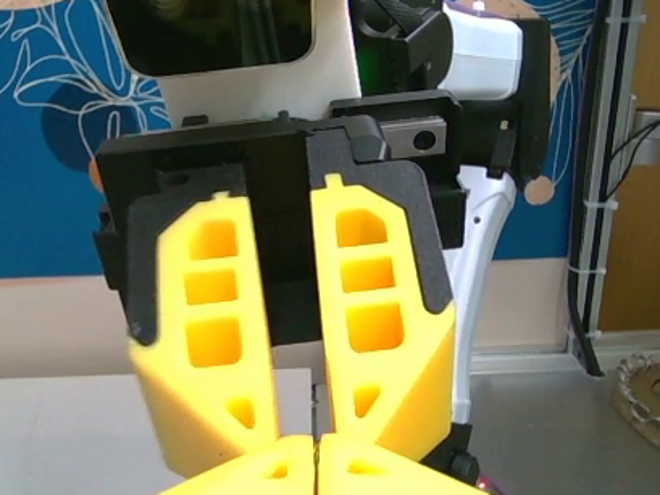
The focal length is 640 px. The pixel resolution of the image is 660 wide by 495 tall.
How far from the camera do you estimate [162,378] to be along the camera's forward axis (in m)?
0.113

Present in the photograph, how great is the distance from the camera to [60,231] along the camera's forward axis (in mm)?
761

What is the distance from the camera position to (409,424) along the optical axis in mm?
113

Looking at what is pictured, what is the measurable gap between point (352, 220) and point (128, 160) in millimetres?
57

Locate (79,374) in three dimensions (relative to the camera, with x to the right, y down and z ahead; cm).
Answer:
(-33.4, 17.0, 83.8)

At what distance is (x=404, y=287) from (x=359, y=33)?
167 millimetres

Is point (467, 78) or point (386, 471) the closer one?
point (386, 471)

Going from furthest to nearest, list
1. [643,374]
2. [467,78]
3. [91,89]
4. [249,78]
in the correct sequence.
[643,374] → [91,89] → [467,78] → [249,78]

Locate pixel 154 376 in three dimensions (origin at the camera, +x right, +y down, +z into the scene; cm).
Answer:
(-3.2, 2.3, 11.4)

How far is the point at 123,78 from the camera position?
0.696 metres

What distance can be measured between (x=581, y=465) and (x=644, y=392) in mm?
149

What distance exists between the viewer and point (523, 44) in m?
0.458

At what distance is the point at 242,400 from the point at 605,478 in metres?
0.611

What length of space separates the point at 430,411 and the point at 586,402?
68.1cm

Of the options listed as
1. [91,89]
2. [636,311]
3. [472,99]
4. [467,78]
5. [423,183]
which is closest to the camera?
[423,183]

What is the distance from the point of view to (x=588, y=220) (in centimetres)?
74.7

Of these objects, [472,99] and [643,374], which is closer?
[472,99]

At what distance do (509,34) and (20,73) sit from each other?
53.4 cm

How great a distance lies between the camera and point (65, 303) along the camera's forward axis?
2.617 ft

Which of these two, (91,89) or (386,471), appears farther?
(91,89)

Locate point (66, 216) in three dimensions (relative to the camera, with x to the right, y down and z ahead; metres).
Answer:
(-0.318, -0.037, 0.755)

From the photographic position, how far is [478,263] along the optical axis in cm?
48.5

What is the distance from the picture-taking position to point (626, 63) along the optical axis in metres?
0.676
